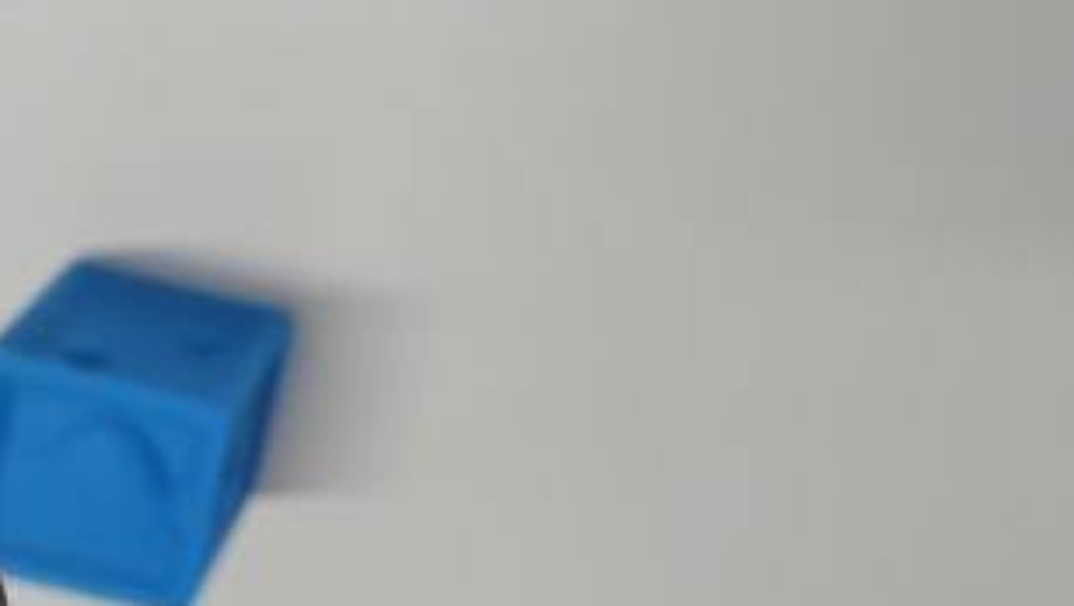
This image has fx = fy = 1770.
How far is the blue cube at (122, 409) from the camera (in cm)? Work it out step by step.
Actual size ≈ 7.5 cm
Edge pixels: (77, 594), (155, 275)
Apparent size = √((155 − 77)² + (594 − 275)²) = 328 px
Depth = focal length × actual size / apparent size = 1770 × 7.5 / 328 = 40.5 cm
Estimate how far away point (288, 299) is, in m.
0.430
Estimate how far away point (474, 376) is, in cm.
43.6
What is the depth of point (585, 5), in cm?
40.7
